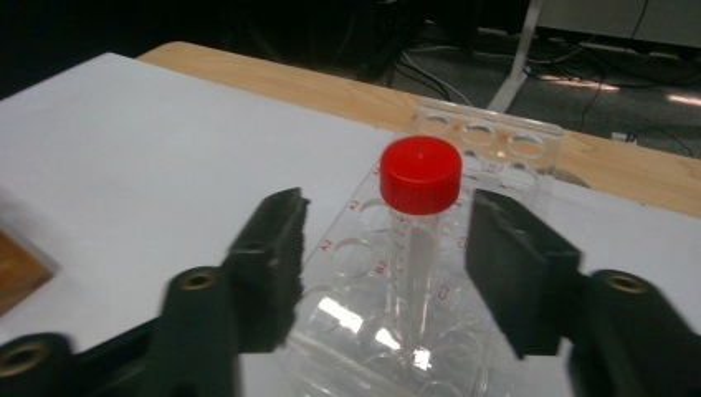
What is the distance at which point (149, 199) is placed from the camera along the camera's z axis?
27.2cm

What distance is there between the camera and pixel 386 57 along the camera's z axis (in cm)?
160.6

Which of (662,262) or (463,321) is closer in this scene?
(463,321)

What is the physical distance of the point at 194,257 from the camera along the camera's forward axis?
231 millimetres

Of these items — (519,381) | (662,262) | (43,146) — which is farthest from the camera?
(43,146)

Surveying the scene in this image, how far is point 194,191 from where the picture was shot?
275mm

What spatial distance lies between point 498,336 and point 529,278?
0.06 metres

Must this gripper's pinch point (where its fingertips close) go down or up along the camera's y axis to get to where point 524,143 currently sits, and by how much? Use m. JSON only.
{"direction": "up", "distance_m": 0.034}

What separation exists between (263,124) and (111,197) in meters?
0.14

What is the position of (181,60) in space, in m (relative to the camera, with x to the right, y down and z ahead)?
(-0.230, -0.187, 0.486)

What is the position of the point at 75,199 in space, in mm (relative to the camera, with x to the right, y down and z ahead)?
(-213, 1, 277)

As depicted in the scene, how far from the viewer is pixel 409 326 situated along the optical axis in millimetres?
121

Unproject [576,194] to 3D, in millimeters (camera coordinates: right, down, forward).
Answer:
(157, -2, 248)

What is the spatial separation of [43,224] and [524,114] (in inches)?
57.05

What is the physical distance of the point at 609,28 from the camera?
1.24 metres

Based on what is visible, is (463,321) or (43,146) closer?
(463,321)

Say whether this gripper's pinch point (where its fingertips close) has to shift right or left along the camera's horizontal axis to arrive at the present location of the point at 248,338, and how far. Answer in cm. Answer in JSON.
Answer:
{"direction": "left", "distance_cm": 3.0}

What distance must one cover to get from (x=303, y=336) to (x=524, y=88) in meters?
1.63

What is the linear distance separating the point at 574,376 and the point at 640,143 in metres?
1.48

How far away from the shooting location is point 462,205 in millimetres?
157

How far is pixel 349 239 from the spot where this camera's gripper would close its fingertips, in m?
0.04

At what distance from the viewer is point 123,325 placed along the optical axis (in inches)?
7.95

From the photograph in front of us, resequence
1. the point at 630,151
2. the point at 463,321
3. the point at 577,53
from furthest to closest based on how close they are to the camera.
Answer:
the point at 577,53 > the point at 630,151 > the point at 463,321

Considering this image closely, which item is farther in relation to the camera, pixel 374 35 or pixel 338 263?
pixel 374 35

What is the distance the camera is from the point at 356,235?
148mm

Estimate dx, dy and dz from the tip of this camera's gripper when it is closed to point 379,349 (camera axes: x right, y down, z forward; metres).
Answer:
(0.001, 0.042, 0.002)

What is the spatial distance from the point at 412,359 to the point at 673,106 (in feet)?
5.68
